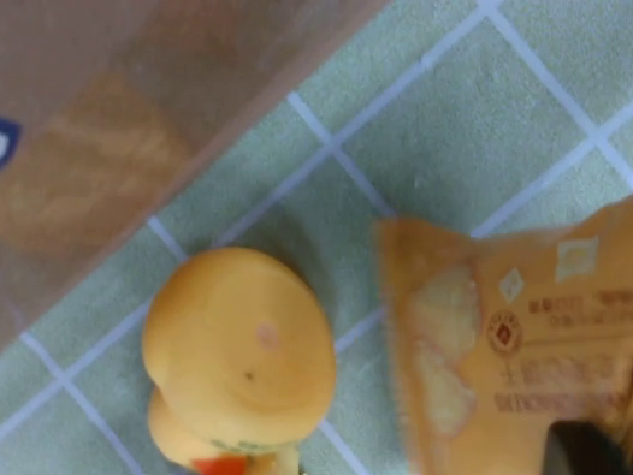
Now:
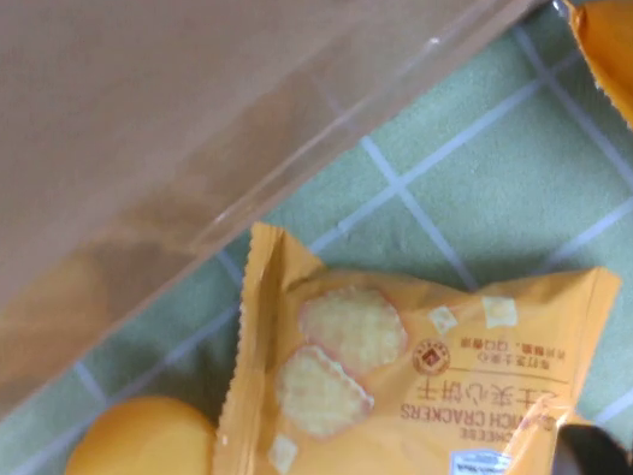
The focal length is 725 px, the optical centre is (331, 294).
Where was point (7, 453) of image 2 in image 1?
[98, 318]
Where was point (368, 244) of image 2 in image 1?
[456, 77]
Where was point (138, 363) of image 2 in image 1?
[218, 222]
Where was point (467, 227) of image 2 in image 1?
[569, 49]
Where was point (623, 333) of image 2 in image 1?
out of view
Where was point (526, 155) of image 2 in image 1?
out of view
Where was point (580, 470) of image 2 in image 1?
on the gripper
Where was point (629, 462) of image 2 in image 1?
on the gripper
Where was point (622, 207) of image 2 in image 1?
out of view
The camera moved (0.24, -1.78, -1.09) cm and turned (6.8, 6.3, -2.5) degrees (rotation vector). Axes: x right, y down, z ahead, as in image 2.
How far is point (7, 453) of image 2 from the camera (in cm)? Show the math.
In image 1: (98, 318)
Lens distortion: small
With the camera's turn undone = (98, 318) rotated by (-6.8, -6.3, 2.5) degrees = (1, 395)
Disparity in y = 395 − 453 = -58 px
Pixels from centre = 395 − 294 = 101 px
Depth = (focal length × move down − pixels from centre × move ahead) ÷ disparity = (725 × (-1.78) − 101 × (-1.09)) ÷ (-58) = (-1290.5 − (-110.09)) ÷ (-58) = -1180.41 ÷ (-58) = 20.4 cm
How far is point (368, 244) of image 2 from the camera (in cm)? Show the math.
In image 1: (456, 77)
Lens distortion: small
With the camera's turn undone = (456, 77) rotated by (-6.8, -6.3, 2.5) degrees = (380, 174)
Disparity in y = 174 − 244 = -70 px
Pixels from centre = 174 − 294 = -120 px
Depth = (focal length × move down − pixels from centre × move ahead) ÷ disparity = (725 × (-1.78) − (-120) × (-1.09)) ÷ (-70) = (-1290.5 − 130.8) ÷ (-70) = -1421.3 ÷ (-70) = 20.3 cm
